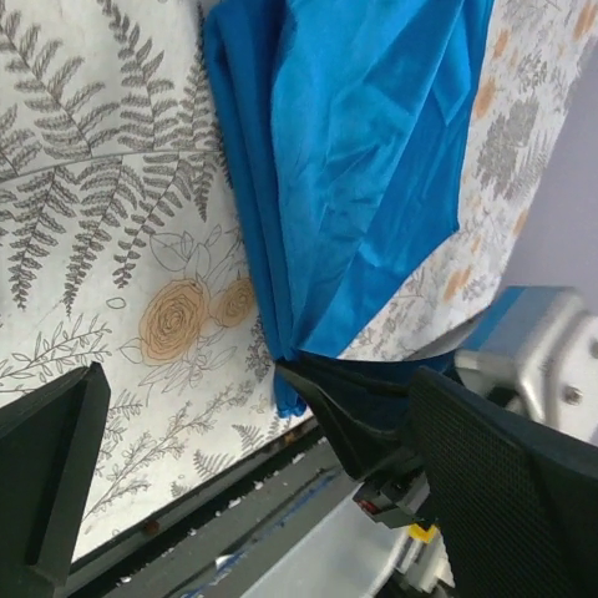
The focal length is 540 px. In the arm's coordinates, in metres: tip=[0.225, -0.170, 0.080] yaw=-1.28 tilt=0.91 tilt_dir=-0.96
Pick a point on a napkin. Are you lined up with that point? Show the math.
Napkin: pixel (366, 150)
Where the gripper would land if lowered straight down: (94, 281)
Gap right in the picture ≈ 0.163 m
Gap up in the picture ≈ 0.005 m
Picture right, in the arm's axes = (cos(yaw), sin(yaw)) = (cos(-1.28), sin(-1.28)) = (0.287, -0.958)
Picture up, in the arm's axes = (-sin(yaw), cos(yaw)) = (0.958, 0.287)
Move = gap right · picture right + gap up · picture up = 0.163 · (0.287, -0.958) + 0.005 · (0.958, 0.287) = (0.052, -0.155) m
Target = tip + move = (0.225, -0.170) + (0.052, -0.155) = (0.277, -0.325) m
Distance to move = √(0.052² + (-0.155)²) = 0.163 m
Lined up (within 0.02 m)? 0.163 ≥ 0.02, so no
